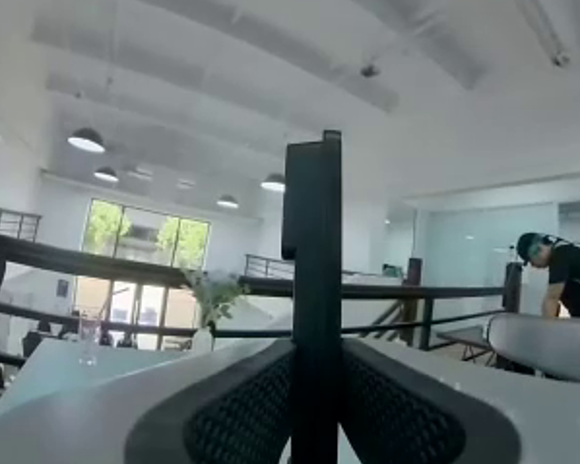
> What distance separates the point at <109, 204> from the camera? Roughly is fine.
Estimated at 666 centimetres.
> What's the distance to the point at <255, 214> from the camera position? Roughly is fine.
Approximately 803 centimetres.
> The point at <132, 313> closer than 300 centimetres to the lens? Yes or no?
No
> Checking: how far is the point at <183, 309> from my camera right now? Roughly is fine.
819 centimetres from the camera.
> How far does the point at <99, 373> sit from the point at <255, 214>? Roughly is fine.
approx 740 centimetres
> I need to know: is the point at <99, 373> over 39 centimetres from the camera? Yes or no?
Yes
